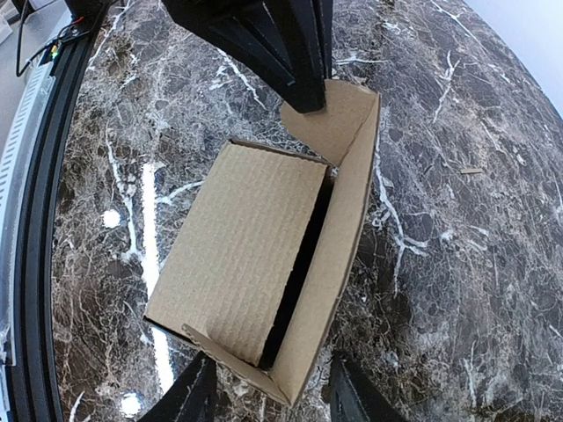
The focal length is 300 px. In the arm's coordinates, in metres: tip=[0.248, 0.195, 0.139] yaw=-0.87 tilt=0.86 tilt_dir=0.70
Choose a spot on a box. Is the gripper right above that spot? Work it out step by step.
Box: pixel (242, 245)
Spot straight below the gripper: (276, 348)
Gap right in the image ≈ -0.014 m
Gap up in the image ≈ 0.050 m
Image right, in the arm's axes = (cos(yaw), sin(yaw)) = (cos(-0.87), sin(-0.87)) = (0.645, -0.764)
Image up, in the arm's axes = (-sin(yaw), cos(yaw)) = (0.764, 0.645)
Move = gap right · image right + gap up · image up = -0.014 · (0.645, -0.764) + 0.050 · (0.764, 0.645) = (0.029, 0.043) m
Target = tip + move = (0.248, 0.195) + (0.029, 0.043) = (0.277, 0.238) m
Distance to move = √(0.029² + 0.043²) = 0.052 m
Lined up (within 0.02 m)? 0.052 ≥ 0.02, so no
